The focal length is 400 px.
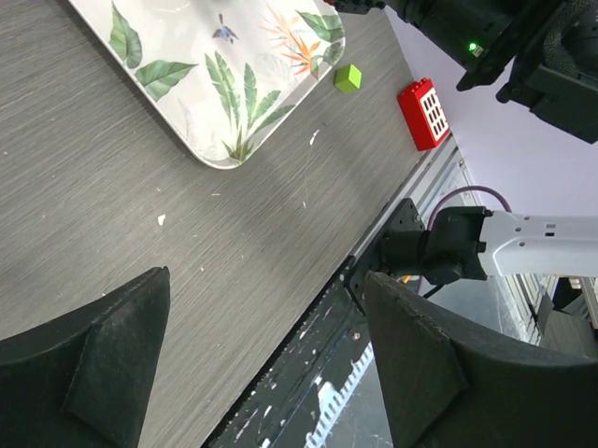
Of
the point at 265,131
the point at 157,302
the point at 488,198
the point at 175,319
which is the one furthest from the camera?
the point at 488,198

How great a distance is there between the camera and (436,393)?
0.086m

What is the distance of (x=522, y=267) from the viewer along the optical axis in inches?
17.25

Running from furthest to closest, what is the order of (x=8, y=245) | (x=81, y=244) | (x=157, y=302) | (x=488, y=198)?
(x=488, y=198), (x=81, y=244), (x=8, y=245), (x=157, y=302)

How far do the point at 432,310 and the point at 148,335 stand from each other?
0.082 m

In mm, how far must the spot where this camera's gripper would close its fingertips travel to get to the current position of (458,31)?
219

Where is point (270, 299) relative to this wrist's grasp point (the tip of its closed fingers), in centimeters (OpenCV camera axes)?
(-2.0, 6.4, 29.6)

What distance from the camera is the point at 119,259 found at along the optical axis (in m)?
0.335

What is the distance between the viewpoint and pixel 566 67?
24.7 centimetres

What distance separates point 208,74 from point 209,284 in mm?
212

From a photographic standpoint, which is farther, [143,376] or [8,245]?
[8,245]

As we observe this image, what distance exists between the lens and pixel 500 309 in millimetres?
843

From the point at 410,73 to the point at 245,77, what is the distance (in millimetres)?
360

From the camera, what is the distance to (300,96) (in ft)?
1.577

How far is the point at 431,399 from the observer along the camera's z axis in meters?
0.089

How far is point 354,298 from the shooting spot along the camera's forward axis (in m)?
0.534

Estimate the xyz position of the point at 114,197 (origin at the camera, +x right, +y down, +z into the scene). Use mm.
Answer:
(-159, -23, 336)

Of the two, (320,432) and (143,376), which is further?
(320,432)

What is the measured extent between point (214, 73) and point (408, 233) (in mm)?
324

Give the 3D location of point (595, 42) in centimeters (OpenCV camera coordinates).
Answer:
(17.2, -10.6, 24.5)

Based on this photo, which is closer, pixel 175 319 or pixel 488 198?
pixel 175 319

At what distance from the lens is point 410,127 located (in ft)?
2.179

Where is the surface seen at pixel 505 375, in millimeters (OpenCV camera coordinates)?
(31, 23, 62)

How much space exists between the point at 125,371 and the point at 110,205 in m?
0.265

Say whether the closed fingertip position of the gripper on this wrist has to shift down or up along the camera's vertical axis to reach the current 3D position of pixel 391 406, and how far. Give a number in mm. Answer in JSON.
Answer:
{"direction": "down", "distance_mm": 33}

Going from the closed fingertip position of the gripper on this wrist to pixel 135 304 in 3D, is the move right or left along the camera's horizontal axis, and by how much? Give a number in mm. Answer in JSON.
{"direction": "left", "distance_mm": 33}

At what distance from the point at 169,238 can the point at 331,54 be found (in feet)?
1.087
